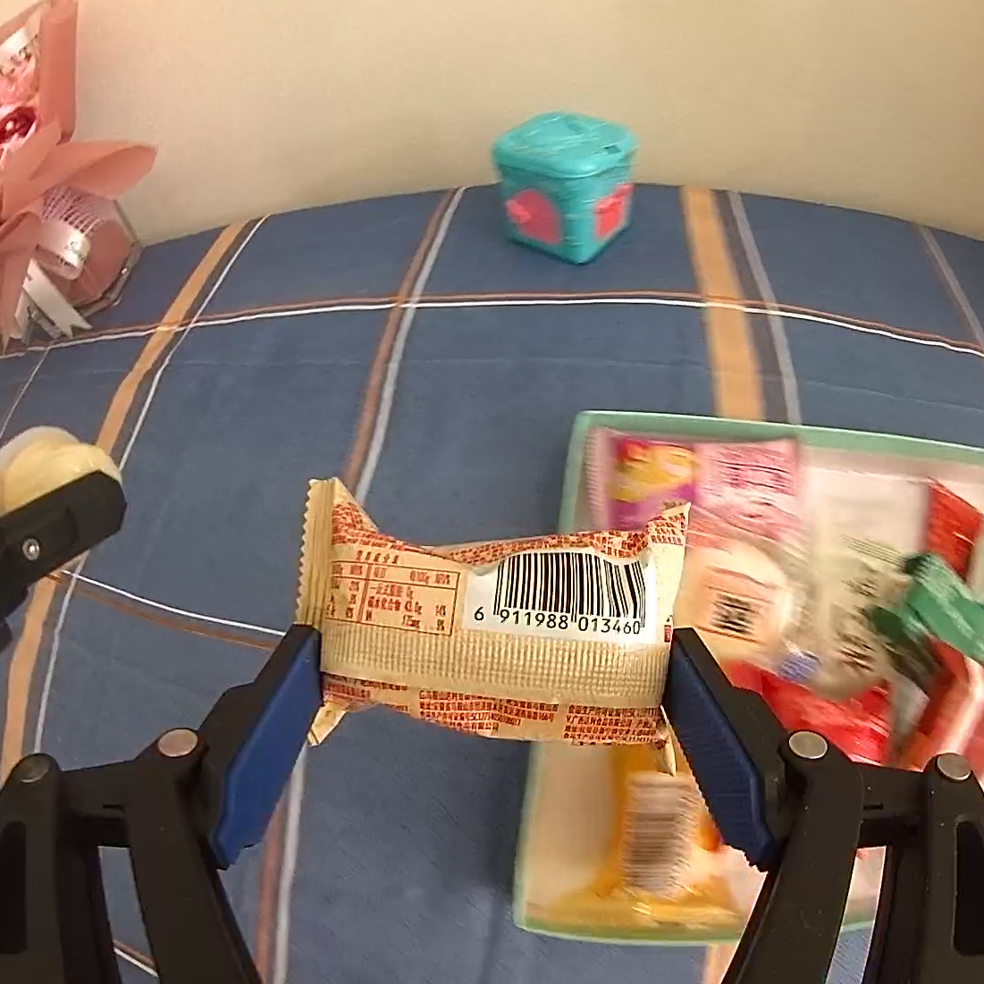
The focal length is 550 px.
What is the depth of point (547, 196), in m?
0.315
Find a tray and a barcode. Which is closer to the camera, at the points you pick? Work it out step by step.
Tray: at (567, 813), depth ~ 19.5 cm
Barcode: at (553, 583), depth ~ 10.7 cm
Comparison: 10.7 < 19.5
Answer: barcode
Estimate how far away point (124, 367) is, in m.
0.385
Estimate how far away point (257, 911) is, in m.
0.184
